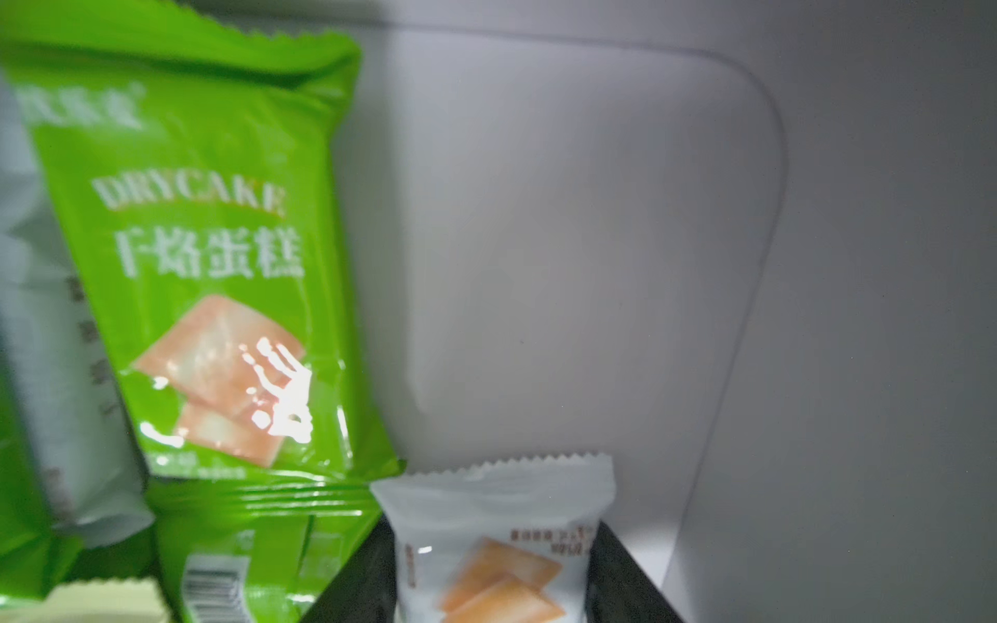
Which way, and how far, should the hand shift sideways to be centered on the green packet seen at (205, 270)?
5.4 cm to the left.
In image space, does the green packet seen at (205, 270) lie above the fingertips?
Yes.
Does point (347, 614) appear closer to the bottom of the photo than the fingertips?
Yes.
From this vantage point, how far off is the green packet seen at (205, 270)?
About 6.6 cm.
